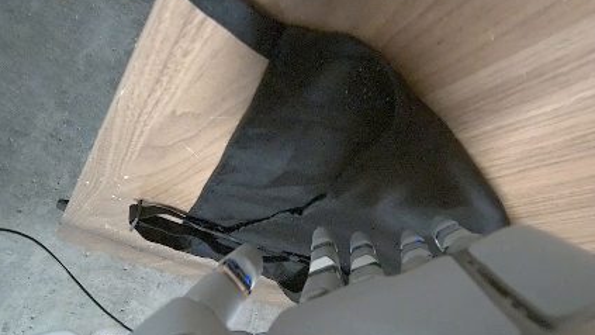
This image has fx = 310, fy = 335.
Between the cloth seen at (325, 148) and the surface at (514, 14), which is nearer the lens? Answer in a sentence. In the comparison between the surface at (514, 14) and the cloth seen at (325, 148), the closer to the camera is the surface at (514, 14).
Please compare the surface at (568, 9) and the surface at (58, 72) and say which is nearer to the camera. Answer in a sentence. In this photo, of the surface at (568, 9) and the surface at (58, 72), the one closer to the camera is the surface at (568, 9).
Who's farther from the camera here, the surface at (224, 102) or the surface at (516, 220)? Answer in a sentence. Depth comparison of the surface at (224, 102) and the surface at (516, 220): the farther is the surface at (516, 220).
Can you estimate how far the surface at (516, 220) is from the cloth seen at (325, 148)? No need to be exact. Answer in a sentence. The Euclidean distance from the cloth seen at (325, 148) to the surface at (516, 220) measures 16 centimeters.
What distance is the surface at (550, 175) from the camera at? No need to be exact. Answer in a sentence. The surface at (550, 175) is at a depth of 17 centimeters.
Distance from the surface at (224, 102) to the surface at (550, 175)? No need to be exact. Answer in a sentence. The Euclidean distance from the surface at (550, 175) to the surface at (224, 102) measures 19 centimeters.
